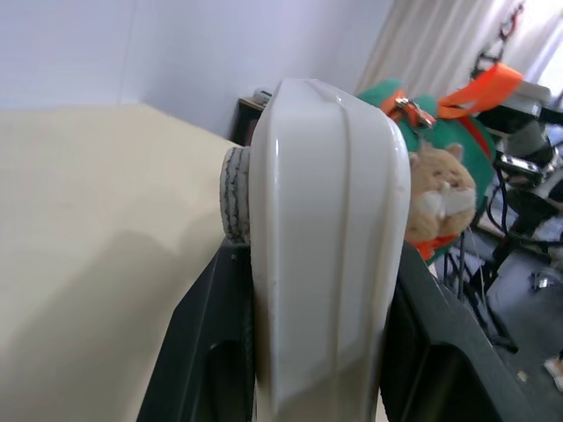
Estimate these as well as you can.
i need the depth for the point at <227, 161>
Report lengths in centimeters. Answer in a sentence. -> Seen from the camera, the point at <227, 161> lies at a depth of 7.4 cm.
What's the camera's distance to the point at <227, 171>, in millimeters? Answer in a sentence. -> The point at <227, 171> appears at a camera distance of 73 mm.
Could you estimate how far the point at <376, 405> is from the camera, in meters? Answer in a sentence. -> From the viewpoint of this photo, the point at <376, 405> is 0.068 m away.
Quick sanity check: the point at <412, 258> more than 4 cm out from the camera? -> Yes.
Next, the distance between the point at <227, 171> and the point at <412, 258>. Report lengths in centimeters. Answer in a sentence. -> The point at <227, 171> and the point at <412, 258> sit about 4.2 cm from each other.
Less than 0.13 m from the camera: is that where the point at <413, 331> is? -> Yes.
